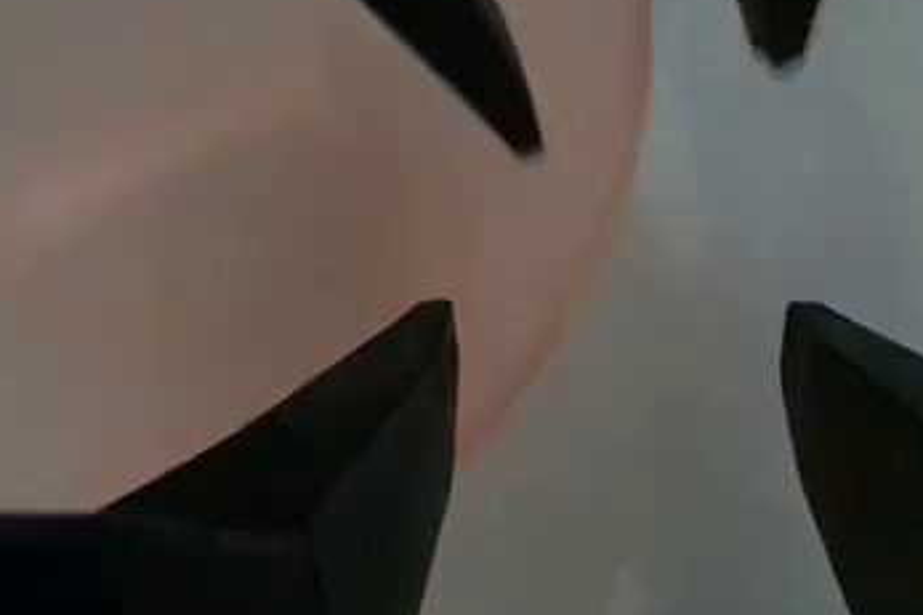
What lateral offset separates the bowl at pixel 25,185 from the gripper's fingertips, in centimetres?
13.7 cm left

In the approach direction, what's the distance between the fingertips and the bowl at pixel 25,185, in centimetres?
Roughly 10.4 cm

